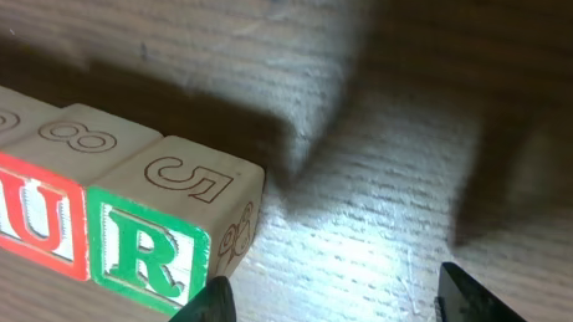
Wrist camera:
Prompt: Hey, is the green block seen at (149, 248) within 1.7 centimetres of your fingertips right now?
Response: No.

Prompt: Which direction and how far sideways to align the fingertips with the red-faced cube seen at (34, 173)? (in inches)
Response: Left 2.4 inches.

